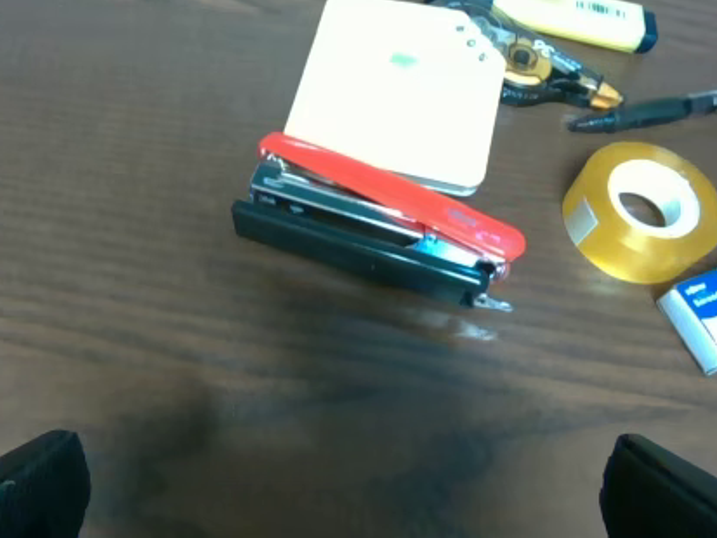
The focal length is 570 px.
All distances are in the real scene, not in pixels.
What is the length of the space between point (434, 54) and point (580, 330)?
123 millimetres

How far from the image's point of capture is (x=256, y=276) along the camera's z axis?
20.3 centimetres

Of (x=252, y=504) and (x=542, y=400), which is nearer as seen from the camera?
(x=252, y=504)

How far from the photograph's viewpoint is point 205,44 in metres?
0.26

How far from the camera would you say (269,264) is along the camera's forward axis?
205 millimetres

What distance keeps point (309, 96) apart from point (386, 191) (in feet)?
0.18

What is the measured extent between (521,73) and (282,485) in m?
0.20

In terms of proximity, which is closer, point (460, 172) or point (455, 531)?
point (455, 531)

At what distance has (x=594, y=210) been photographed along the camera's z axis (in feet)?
0.69

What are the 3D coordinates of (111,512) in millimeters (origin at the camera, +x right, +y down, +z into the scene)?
(-72, 71, 162)

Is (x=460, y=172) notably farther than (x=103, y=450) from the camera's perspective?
Yes

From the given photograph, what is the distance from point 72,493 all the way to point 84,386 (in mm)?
95

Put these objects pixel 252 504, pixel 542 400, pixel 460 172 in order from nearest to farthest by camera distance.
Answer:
pixel 252 504 < pixel 542 400 < pixel 460 172

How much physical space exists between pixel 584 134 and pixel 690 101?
5.8 cm

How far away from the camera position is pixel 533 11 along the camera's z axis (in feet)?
0.89

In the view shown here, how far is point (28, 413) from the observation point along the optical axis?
0.564 ft

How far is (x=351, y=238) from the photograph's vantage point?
19.6 centimetres

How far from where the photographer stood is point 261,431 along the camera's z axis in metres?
0.18

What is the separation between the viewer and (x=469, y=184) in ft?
0.70

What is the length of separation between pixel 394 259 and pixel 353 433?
5.9cm

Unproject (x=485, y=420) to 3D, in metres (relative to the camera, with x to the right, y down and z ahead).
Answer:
(0.041, 0.050, 0.186)

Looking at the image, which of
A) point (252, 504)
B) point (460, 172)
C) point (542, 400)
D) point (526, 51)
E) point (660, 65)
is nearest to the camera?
point (252, 504)

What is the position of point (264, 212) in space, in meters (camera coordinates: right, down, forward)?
(-0.033, -0.020, 0.198)
